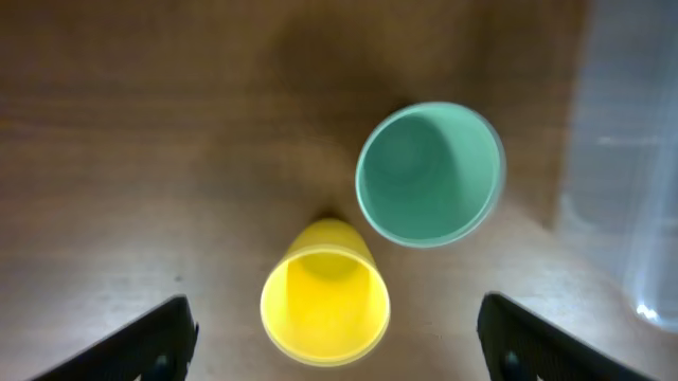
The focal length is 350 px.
[request] A scan reads the image's pixels row by row starting from the top. Which does it reach first, the yellow cup seen at (x=325, y=306) or the teal cup seen at (x=431, y=162)?
[reply] the teal cup
[request] Moving the center of a region of interest from the teal cup seen at (x=431, y=162) over to the yellow cup seen at (x=325, y=306), is the horizontal move to the left or right?
[reply] left
[request] If I nudge the teal cup seen at (x=431, y=162) horizontally to decrease its separation from the gripper, does it move left or right?
[reply] left
[request] If the items were listed from top to bottom as they appear in the image, would the teal cup seen at (x=431, y=162) come after the yellow cup seen at (x=325, y=306)?
[reply] no
